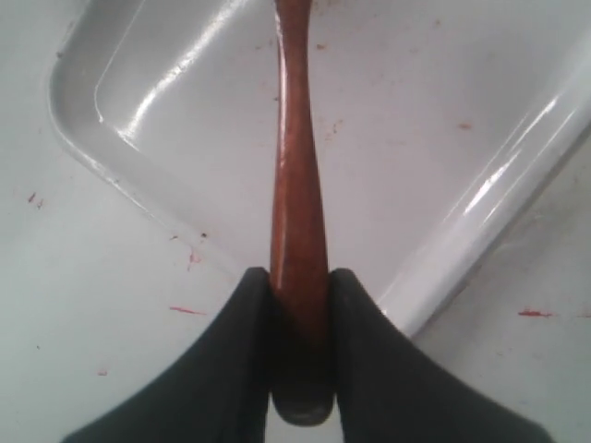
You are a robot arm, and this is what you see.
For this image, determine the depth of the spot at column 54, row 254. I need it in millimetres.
231
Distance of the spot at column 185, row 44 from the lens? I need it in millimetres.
211
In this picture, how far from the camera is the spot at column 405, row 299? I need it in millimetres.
199
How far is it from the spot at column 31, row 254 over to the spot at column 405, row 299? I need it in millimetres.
186
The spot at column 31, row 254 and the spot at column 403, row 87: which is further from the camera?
spot at column 31, row 254
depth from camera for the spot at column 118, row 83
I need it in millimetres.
218
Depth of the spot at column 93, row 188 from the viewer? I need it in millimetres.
224
